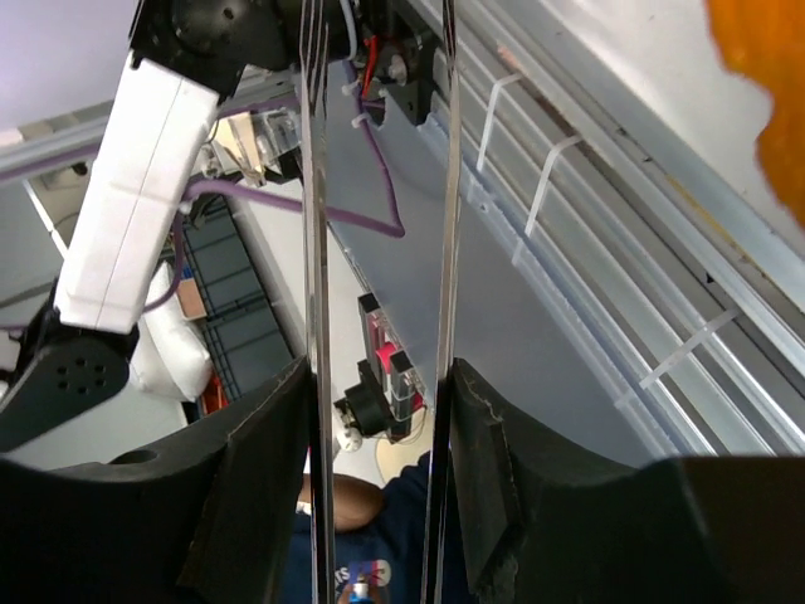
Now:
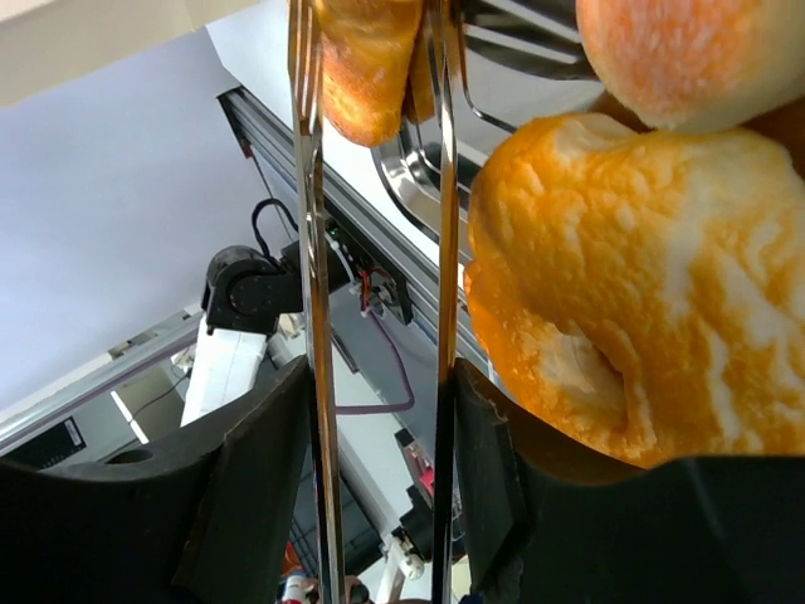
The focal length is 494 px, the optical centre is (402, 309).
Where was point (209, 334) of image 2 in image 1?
[134, 68]
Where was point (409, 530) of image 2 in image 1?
[353, 403]
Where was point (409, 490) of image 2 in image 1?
[360, 363]
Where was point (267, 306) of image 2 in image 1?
[226, 44]
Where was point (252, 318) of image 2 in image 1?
[201, 61]
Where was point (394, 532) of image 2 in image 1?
[336, 404]
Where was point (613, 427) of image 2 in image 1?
out of view
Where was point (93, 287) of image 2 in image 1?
out of view
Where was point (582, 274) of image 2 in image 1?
out of view
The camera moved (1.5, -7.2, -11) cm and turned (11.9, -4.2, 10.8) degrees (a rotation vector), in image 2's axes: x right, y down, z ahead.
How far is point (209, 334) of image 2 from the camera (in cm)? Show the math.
Same point in image 1: (134, 68)
Lens distortion: small
With the camera's turn undone = (134, 68) rotated by (-11.9, 4.2, -10.8) degrees = (167, 235)
Parallax in y = 235 - 334 = -99 px
Pixels from centre = 235 - 309 = -74 px
Depth = (focal length × move down - pixels from centre × move ahead) / parallax = (494 × (-7.2) - (-74) × (-11)) / (-99) = (-3556.8 - 814) / (-99) = -4370.8 / (-99) = 44.1 cm
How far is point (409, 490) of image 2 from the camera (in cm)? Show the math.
Same point in image 1: (360, 363)
Lens distortion: small
With the camera's turn undone = (360, 363) rotated by (-11.9, 4.2, -10.8) degrees = (416, 474)
Parallax in y = 474 - 490 = -16 px
Pixels from centre = 474 - 309 = 165 px
Depth = (focal length × move down - pixels from centre × move ahead) / parallax = (494 × (-7.2) - 165 × (-11)) / (-16) = (-3556.8 - (-1815)) / (-16) = -1741.8 / (-16) = 108.9 cm
